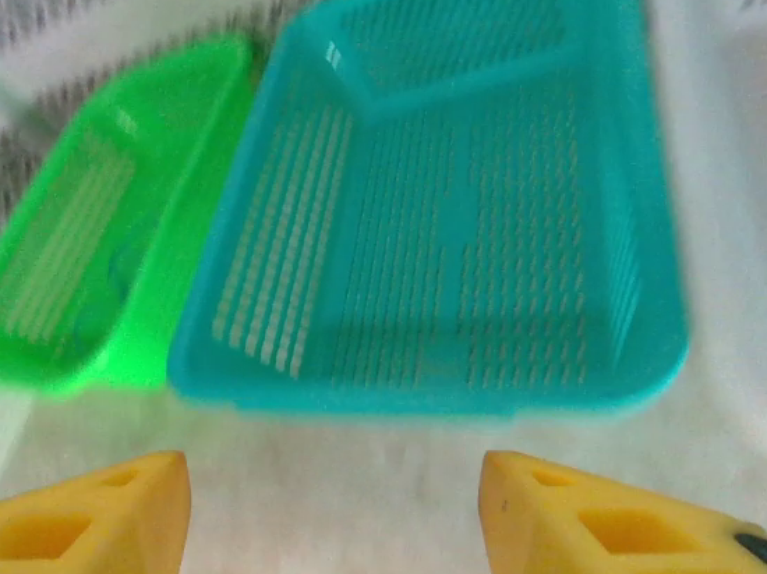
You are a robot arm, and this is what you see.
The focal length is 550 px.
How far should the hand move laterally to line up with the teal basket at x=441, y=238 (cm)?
Estimate: 8.0 cm to the right.
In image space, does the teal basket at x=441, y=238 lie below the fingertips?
No.
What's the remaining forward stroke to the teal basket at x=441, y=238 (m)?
0.300 m in the pointing direction.
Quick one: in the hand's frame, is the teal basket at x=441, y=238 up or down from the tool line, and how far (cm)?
It's 7.9 cm down in the gripper's frame.
